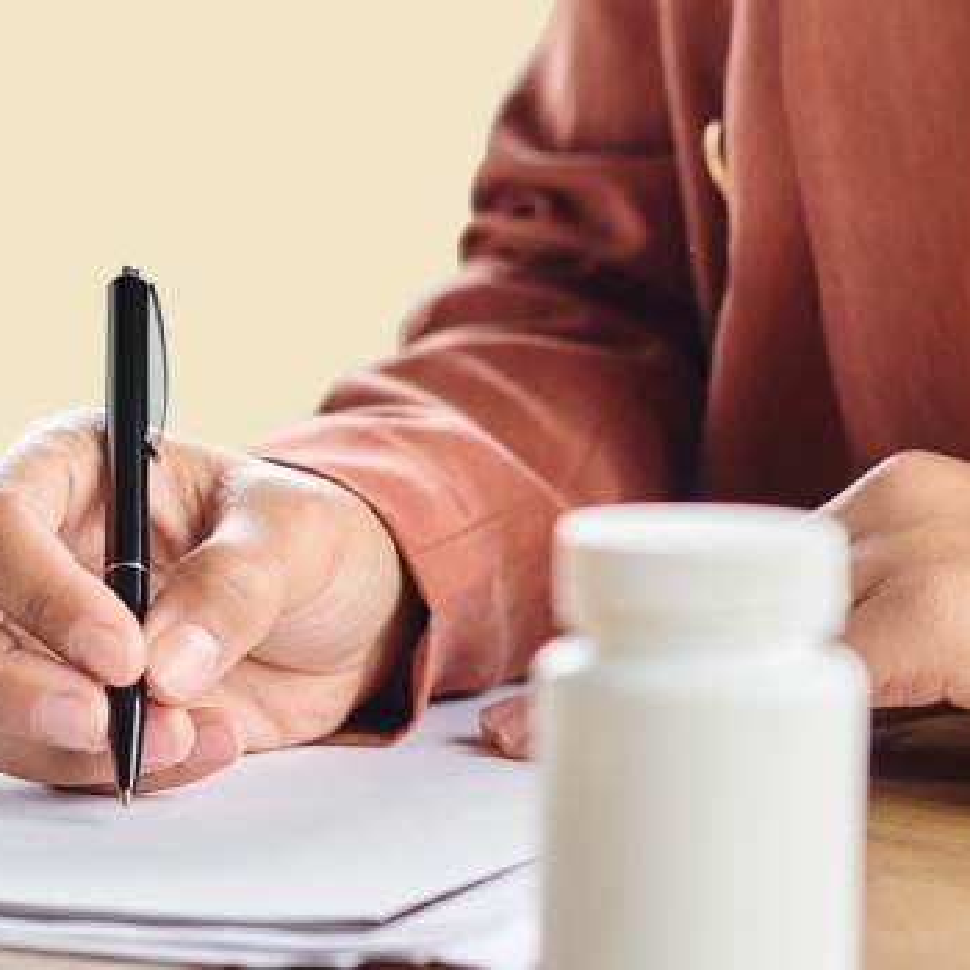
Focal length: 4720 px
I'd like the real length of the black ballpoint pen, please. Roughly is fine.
12 cm
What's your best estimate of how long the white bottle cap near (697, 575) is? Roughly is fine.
5 cm
